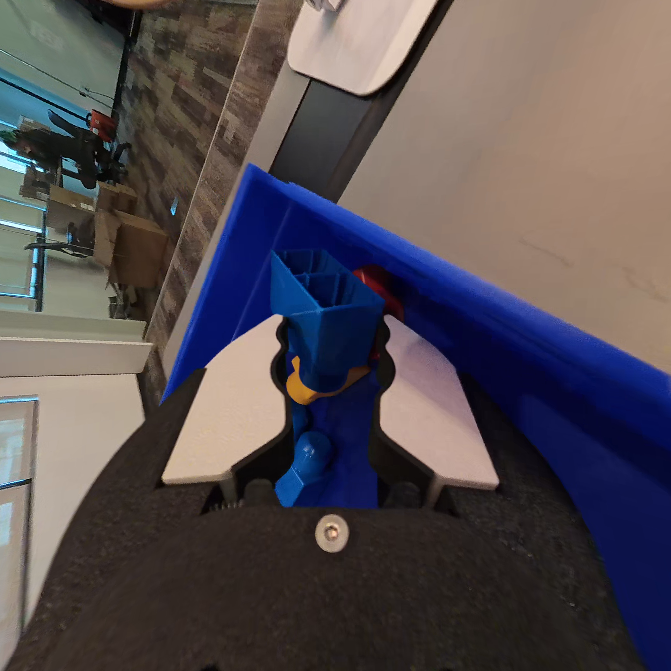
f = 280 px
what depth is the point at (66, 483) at about 199.0 cm
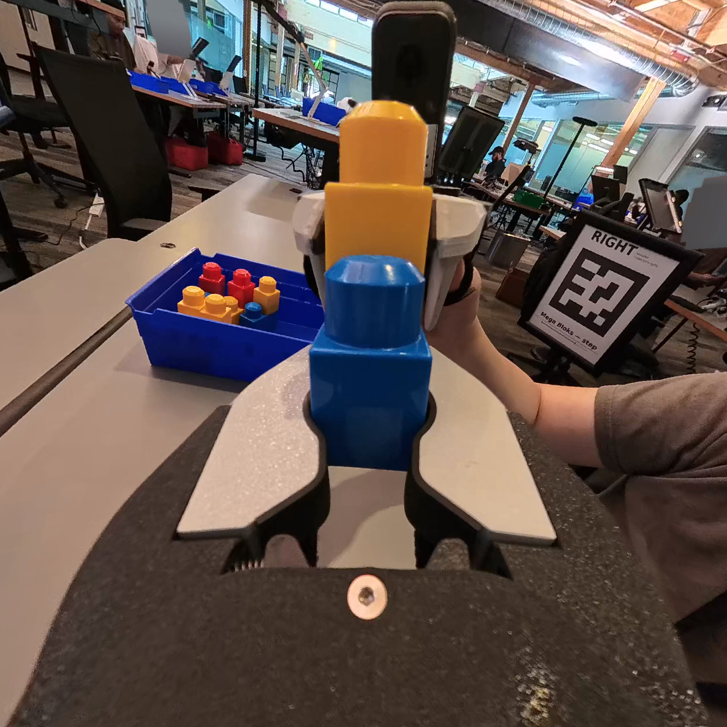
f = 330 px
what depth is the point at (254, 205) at about 130.0 cm
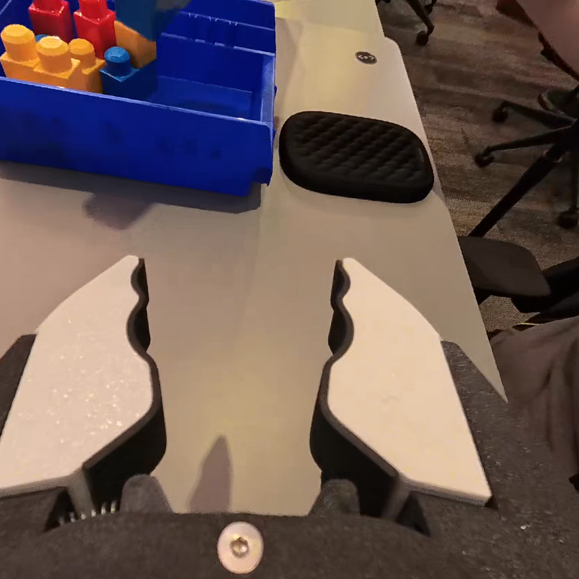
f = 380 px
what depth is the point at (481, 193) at about 167.1 cm
